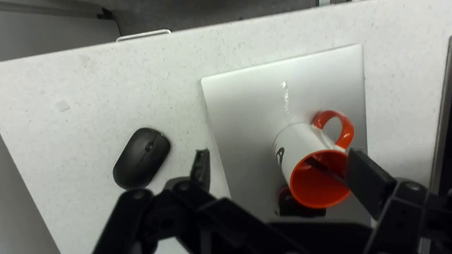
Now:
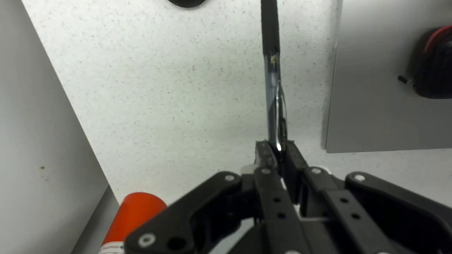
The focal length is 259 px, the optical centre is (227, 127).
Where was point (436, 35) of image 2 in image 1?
[280, 193]
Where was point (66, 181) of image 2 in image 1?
out of view
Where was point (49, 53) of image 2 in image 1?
[47, 222]
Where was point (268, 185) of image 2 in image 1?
on the gripper
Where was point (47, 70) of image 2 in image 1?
[43, 227]
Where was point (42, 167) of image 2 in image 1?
out of view
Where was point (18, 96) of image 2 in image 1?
out of view
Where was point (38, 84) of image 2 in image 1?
[36, 240]
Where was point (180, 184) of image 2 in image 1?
out of view
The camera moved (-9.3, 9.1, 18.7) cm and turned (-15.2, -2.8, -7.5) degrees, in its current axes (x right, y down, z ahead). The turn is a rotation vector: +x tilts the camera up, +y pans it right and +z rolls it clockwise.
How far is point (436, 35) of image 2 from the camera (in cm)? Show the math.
In image 1: (280, 193)
Lens distortion: small
Corrected for the turn = (280, 193) rotated by (15.2, 2.8, 7.5) degrees = (287, 130)
Parallax in x = 287 - 436 = -149 px
Pixels from centre = 287 - 227 = 60 px
Depth = (focal length * move right - pixels from centre * move ahead) / parallax = (259 * (-9.3) - 60 * 18.7) / (-149) = (-2408.7 - 1122) / (-149) = -3530.7 / (-149) = 23.7 cm
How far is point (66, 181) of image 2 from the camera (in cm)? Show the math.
In image 1: out of view, so can't triangulate
Depth by eye ≈ 43.1 cm
